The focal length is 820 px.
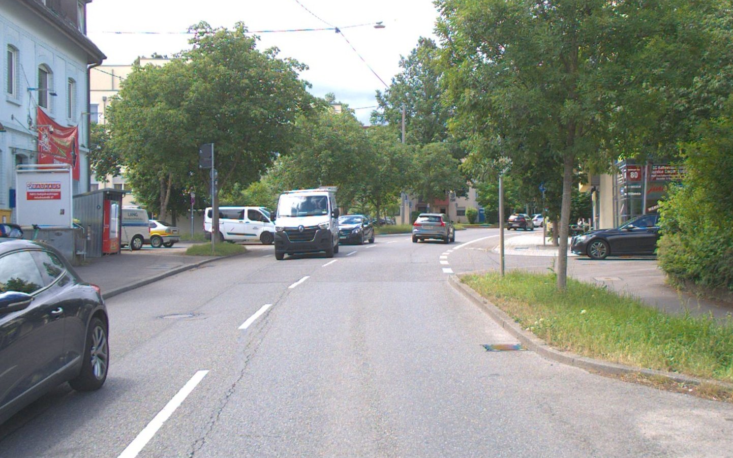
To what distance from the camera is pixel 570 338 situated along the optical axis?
922 cm

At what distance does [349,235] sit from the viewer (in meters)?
39.2

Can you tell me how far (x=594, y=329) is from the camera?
9.14 m

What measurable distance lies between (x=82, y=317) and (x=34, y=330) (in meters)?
1.10

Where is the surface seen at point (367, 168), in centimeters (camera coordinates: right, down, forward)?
(7, -417, 5926)

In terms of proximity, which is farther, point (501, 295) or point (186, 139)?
point (186, 139)

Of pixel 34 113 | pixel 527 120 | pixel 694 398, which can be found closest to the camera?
pixel 694 398

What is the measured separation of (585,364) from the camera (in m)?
8.22

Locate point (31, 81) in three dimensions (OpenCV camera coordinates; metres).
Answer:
(-10.61, -4.44, 25.86)

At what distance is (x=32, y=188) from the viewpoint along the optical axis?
79.5 ft

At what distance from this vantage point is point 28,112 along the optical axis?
25674mm

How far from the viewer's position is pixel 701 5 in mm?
12081

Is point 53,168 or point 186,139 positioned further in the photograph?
point 186,139

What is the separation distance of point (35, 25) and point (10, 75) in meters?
2.68

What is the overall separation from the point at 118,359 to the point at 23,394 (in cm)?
220

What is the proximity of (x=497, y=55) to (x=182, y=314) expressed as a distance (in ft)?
21.1

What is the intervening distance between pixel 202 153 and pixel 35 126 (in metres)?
8.03

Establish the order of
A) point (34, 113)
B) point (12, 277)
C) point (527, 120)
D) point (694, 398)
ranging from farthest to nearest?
point (34, 113) → point (527, 120) → point (694, 398) → point (12, 277)

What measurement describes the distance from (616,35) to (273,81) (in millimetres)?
26051

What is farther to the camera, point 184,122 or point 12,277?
point 184,122

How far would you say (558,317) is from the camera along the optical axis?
9.64 m

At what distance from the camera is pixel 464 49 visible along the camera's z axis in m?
12.0

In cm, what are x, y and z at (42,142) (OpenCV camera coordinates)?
(-1052, -269, 2659)
